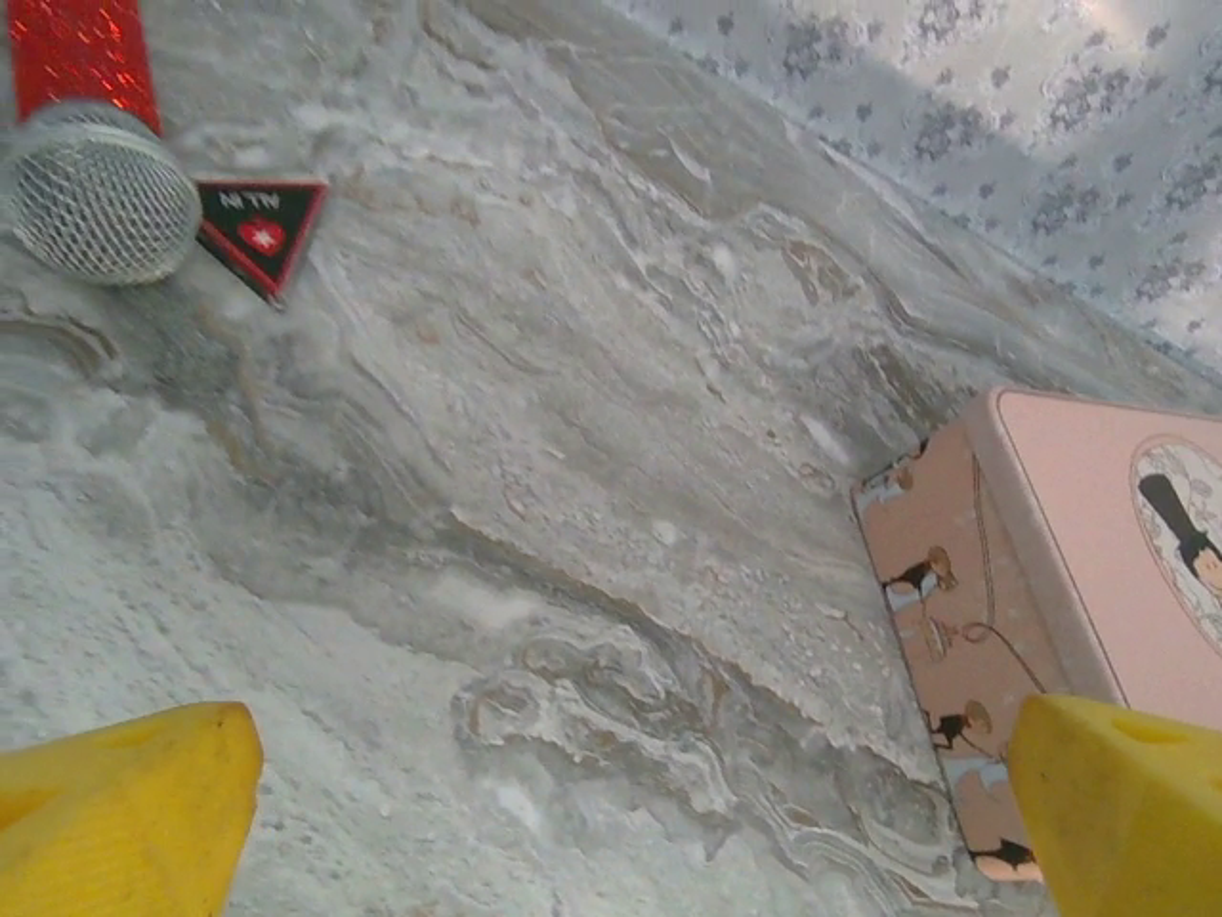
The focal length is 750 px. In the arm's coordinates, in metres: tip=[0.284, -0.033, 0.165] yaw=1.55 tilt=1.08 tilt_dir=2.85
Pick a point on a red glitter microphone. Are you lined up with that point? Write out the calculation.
Red glitter microphone: pixel (79, 48)
Spot straight below the gripper: (385, 845)
Gap right in the picture: about -0.145 m
Gap up in the picture: about 0.219 m
Picture right, in the arm's axes = (cos(yaw), sin(yaw)) = (cos(1.55), sin(1.55)) = (0.021, 1.000)
Picture up, in the arm's axes = (-sin(yaw), cos(yaw)) = (-1.000, 0.021)
Move = gap right * picture right + gap up * picture up = -0.145 * (0.021, 1.000) + 0.219 * (-1.000, 0.021) = (-0.222, -0.140) m
Goal = tip + move = (0.284, -0.033) + (-0.222, -0.140) = (0.062, -0.173) m
Distance to move = sqrt((-0.222)^2 + (-0.140)^2) = 0.262 m
Lined up (within 0.02 m)? 0.262 >= 0.02, so no
